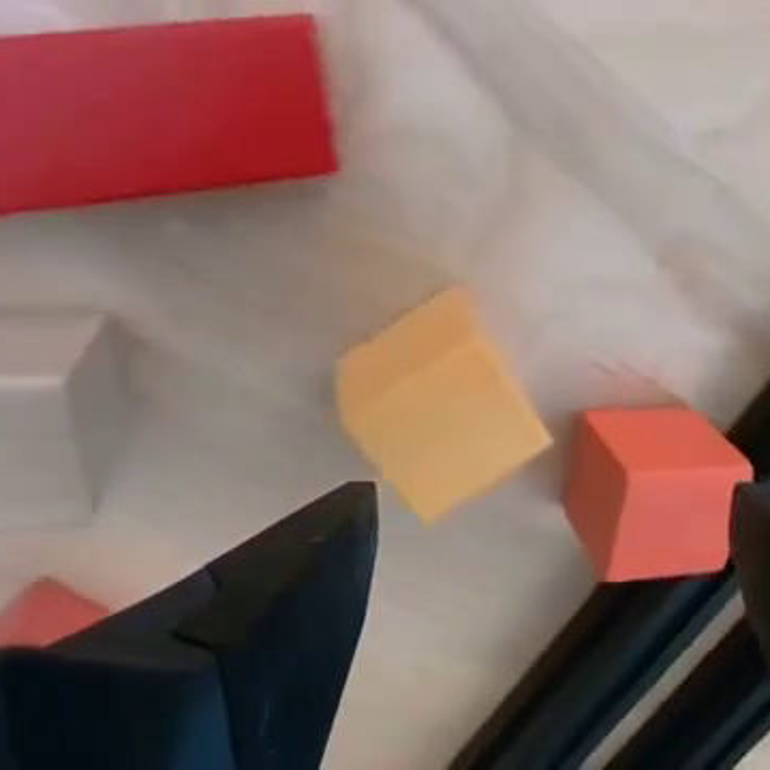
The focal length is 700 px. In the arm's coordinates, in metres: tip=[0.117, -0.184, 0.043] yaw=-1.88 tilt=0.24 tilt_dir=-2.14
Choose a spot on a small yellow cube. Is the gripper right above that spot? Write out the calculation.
Small yellow cube: at (437, 407)
Spot straight below the gripper: (509, 428)
Gap right in the picture ~ -0.014 m
Gap up in the picture ~ 0.007 m
Picture right, in the arm's axes = (cos(yaw), sin(yaw)) = (cos(-1.88), sin(-1.88)) = (-0.304, -0.953)
Picture up, in the arm's axes = (-sin(yaw), cos(yaw)) = (0.953, -0.304)
Move = gap right * picture right + gap up * picture up = -0.014 * (-0.304, -0.953) + 0.007 * (0.953, -0.304) = (0.011, 0.011) m
Goal = tip + move = (0.117, -0.184) + (0.011, 0.011) = (0.128, -0.173) m
Length of the move = sqrt(0.011**2 + 0.011**2) = 0.016 m
Lined up (within 0.02 m)? 0.016 < 0.02, so yes
